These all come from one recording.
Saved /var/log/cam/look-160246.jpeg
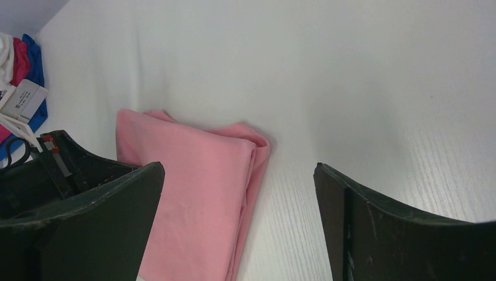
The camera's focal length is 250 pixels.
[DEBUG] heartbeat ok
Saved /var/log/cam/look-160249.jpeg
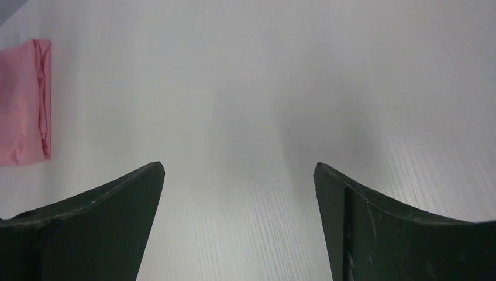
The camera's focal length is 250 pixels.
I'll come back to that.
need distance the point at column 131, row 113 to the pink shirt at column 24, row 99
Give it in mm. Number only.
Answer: 283
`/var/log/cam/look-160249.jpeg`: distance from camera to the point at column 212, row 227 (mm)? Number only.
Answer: 266
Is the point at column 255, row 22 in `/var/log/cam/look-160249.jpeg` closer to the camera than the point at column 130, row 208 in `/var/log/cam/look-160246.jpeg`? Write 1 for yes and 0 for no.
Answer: 0
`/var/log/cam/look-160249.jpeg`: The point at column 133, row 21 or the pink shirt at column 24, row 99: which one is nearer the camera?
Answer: point at column 133, row 21
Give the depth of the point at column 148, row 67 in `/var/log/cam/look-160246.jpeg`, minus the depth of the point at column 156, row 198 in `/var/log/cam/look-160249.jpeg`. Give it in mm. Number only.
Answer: 247
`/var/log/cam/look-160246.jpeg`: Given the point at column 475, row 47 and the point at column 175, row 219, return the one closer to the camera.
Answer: point at column 475, row 47
